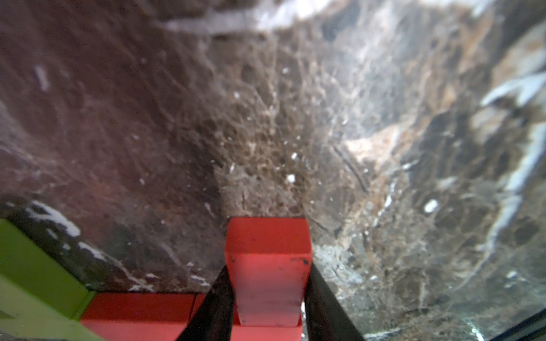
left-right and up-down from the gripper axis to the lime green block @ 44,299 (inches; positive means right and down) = [-4.2, 0.3]
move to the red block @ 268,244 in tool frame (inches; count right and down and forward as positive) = [0.0, -1.4, -0.6]
